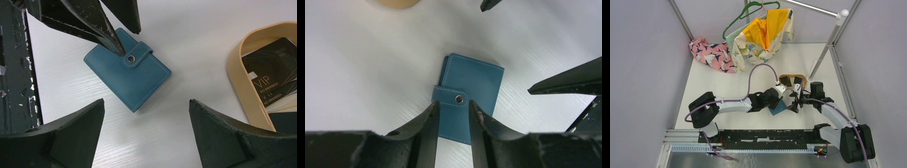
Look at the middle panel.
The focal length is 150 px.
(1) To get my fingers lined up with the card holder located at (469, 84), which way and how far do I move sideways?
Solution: Right: 1.9 centimetres
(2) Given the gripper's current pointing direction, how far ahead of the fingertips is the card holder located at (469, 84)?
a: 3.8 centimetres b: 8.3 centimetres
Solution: a
